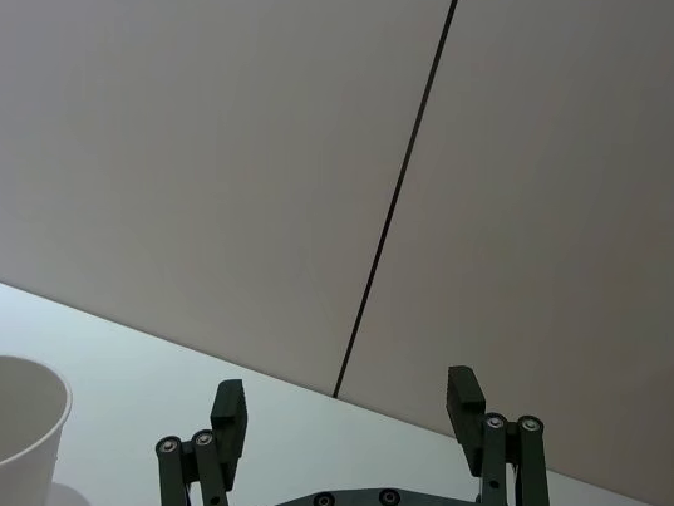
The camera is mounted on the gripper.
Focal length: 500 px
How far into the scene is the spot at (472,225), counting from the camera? Approx. 41.6 cm
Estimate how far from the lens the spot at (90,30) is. Approx. 43.3 cm
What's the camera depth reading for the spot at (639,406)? Approx. 44.1 cm
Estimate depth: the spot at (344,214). Approx. 44.1 cm
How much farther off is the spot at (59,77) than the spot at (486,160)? Approx. 6.6 cm
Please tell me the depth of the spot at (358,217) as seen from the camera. Approx. 43.9 cm
